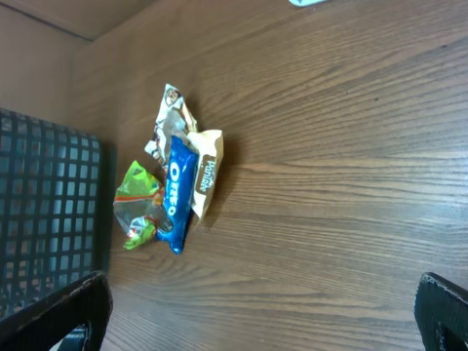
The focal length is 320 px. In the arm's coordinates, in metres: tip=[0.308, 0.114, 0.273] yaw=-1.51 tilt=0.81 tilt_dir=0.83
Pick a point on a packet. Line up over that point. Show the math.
Packet: pixel (182, 162)
Spot straight below the gripper: (426, 236)
Gap right in the picture ≈ -0.315 m
Gap up in the picture ≈ 0.097 m
Picture right, in the arm's axes = (cos(yaw), sin(yaw)) = (cos(-1.51), sin(-1.51)) = (0.061, -0.998)
Picture up, in the arm's axes = (-sin(yaw), cos(yaw)) = (0.998, 0.061)
Move = gap right × picture right + gap up × picture up = -0.315 × (0.061, -0.998) + 0.097 × (0.998, 0.061) = (0.078, 0.320) m
New position = tip + move = (0.308, 0.114) + (0.078, 0.320) = (0.386, 0.434) m
Distance to move = √(0.078² + 0.320²) = 0.329 m
Lined up before moving (within 0.02 m)? 0.329 ≥ 0.02, so no
